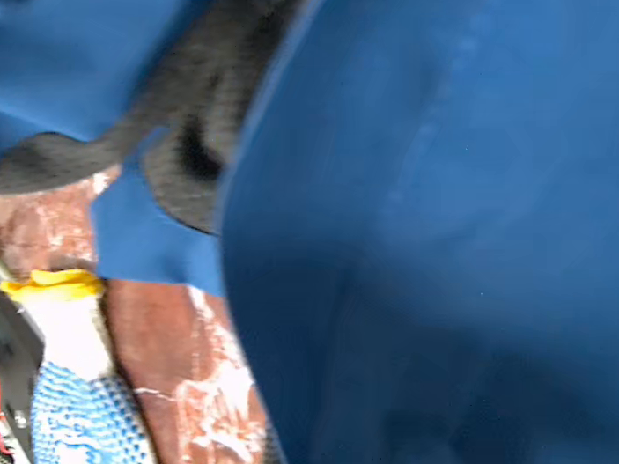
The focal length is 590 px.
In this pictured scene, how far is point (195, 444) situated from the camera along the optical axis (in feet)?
0.748

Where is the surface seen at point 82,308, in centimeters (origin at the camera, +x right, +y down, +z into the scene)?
(-10.0, 3.1, 26.5)

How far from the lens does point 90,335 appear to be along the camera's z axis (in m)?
0.268

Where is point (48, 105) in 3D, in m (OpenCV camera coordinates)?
(-0.053, -0.024, 0.121)

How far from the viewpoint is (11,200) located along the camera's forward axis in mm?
351

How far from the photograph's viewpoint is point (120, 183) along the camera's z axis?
16.3 centimetres

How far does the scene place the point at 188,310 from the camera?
0.218 meters

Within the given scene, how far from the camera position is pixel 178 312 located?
22.4 cm

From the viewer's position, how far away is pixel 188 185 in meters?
0.140

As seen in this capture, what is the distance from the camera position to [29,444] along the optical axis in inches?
13.77

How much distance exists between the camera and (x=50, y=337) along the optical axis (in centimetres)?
29.4
